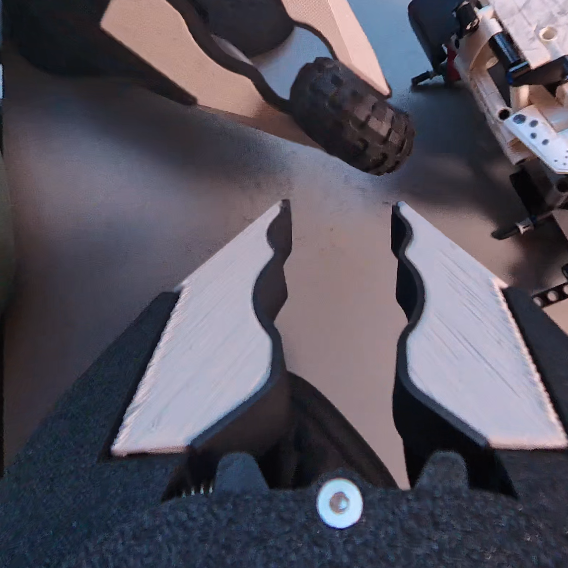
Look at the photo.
nearest pick (point (x=371, y=454), point (x=455, y=82)): Point (x=371, y=454).
point (x=351, y=47) distance from lens: 146 millimeters.
depth to point (x=228, y=274): 102 millimeters.
3D distance between point (x=371, y=454) and point (x=340, y=301): 72 millimeters.
